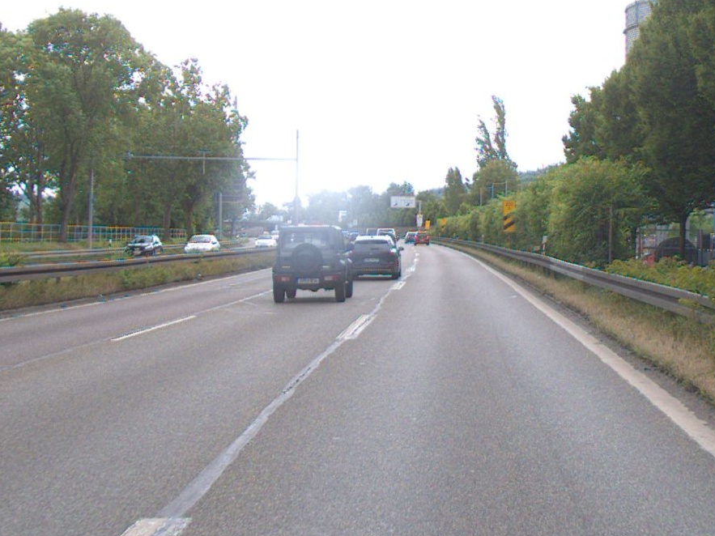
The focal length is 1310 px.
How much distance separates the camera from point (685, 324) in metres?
15.6

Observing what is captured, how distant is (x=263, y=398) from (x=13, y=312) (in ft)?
51.4

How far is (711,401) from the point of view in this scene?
37.2ft

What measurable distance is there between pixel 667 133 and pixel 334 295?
58.6 feet

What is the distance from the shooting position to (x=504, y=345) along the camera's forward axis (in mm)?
17578

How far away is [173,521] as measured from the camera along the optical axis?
720 centimetres

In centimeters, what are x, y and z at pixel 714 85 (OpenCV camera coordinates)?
(883, -432, 3161)

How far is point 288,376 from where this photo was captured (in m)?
14.2

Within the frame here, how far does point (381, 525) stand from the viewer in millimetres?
6886

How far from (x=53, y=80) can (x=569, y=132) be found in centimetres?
3177

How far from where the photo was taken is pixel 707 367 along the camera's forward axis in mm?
12754

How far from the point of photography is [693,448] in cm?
919

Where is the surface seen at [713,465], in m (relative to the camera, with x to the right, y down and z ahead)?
(2.35, 1.25, 8.50)

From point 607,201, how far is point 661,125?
503 inches

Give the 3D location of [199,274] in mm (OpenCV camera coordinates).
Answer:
(-5470, 191, 46434)

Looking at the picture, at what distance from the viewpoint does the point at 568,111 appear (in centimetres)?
7047
